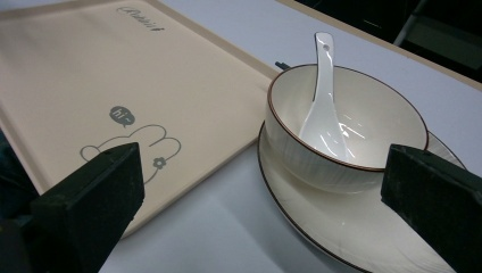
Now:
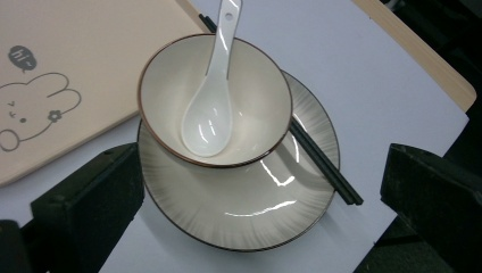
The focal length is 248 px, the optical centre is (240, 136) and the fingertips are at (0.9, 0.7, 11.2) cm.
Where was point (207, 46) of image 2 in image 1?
[307, 76]
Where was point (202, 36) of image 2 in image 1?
[304, 67]
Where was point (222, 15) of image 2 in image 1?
[320, 47]
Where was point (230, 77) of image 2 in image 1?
[336, 101]
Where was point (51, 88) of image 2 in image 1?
[152, 138]
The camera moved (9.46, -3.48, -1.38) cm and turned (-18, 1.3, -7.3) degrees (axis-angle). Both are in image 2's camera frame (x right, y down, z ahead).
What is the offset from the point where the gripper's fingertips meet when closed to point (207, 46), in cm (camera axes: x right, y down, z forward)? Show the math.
Same point in image 1: (307, 76)
Lens distortion: small
Without the rotation = (307, 76) rotated by (18, -1.3, 7.3) degrees = (323, -5)
Disparity in x = 323 - 207 = 116 px
Pixels from centre = 323 - 240 = 83 px
Depth = (focal length * move right - pixels from centre * move ahead) / disparity = (248 * 9.46 - 83 * (-1.38)) / 116 = (2346.08 - (-114.54)) / 116 = 2460.62 / 116 = 21.2 cm
Right of the camera = (x - centre x) * depth / focal length = (207 - 240) * 21.2 / 248 = -2.8 cm
Down from the camera = (y - centre y) * depth / focal length = (46 - 136) * 21.2 / 248 = -7.7 cm
Offset = (right, down, depth) - fingertips = (-2.8, -7.7, 21.2) - (0.9, 0.7, 11.2) = (-3.7, -8.4, 10.0) cm
Between the fingers? no
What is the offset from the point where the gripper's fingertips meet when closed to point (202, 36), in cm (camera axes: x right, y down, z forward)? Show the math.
Same point in image 1: (304, 67)
Lens distortion: small
Without the rotation = (304, 67) rotated by (18, -1.3, 7.3) degrees = (322, -17)
Disparity in x = 322 - 202 = 120 px
Pixels from centre = 322 - 240 = 82 px
Depth = (focal length * move right - pixels from centre * move ahead) / disparity = (248 * 9.46 - 82 * (-1.38)) / 120 = (2346.08 - (-113.16)) / 120 = 2459.24 / 120 = 20.5 cm
Right of the camera = (x - centre x) * depth / focal length = (202 - 240) * 20.5 / 248 = -3.1 cm
Down from the camera = (y - centre y) * depth / focal length = (36 - 136) * 20.5 / 248 = -8.3 cm
Offset = (right, down, depth) - fingertips = (-3.1, -8.3, 20.5) - (0.9, 0.7, 11.2) = (-4.0, -9.0, 9.3) cm
Between the fingers? no
